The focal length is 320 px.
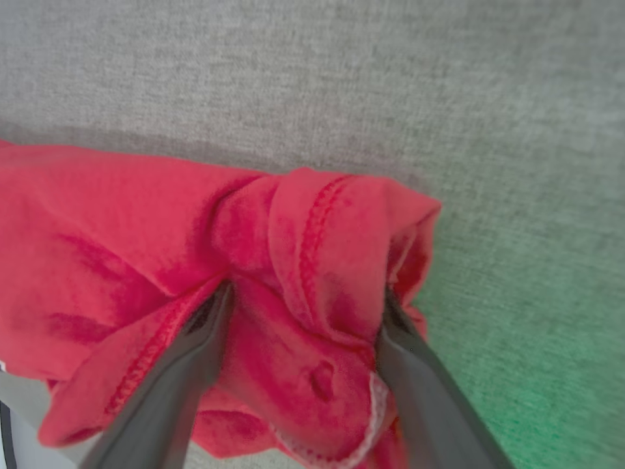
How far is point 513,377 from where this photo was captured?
3.30 inches

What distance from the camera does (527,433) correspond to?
0.085 m

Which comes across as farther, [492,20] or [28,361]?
[28,361]

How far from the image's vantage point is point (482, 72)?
76 millimetres

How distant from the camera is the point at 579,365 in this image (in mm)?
79

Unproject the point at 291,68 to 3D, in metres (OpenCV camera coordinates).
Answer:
(-0.006, -0.046, 0.090)

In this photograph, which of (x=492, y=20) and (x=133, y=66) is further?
(x=133, y=66)

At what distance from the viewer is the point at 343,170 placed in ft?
0.294

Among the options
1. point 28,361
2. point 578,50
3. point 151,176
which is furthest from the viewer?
point 28,361

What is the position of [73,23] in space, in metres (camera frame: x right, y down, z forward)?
(-0.093, -0.082, 0.116)

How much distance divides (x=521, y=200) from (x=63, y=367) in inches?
6.12

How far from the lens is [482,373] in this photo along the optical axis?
0.282ft

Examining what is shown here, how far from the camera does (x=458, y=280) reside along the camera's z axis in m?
0.084

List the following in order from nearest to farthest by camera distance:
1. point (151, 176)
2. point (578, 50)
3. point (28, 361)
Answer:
1. point (578, 50)
2. point (151, 176)
3. point (28, 361)

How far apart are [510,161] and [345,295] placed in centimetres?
4.9

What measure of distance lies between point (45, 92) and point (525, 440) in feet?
0.676

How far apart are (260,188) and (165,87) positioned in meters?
0.055

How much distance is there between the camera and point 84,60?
0.116 m

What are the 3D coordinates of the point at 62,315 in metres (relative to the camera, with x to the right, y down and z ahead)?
(-0.090, 0.029, 0.109)

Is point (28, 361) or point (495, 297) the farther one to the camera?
point (28, 361)

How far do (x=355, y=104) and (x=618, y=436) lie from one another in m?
0.103

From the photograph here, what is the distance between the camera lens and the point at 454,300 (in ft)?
0.280

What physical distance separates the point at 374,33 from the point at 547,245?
6.6cm
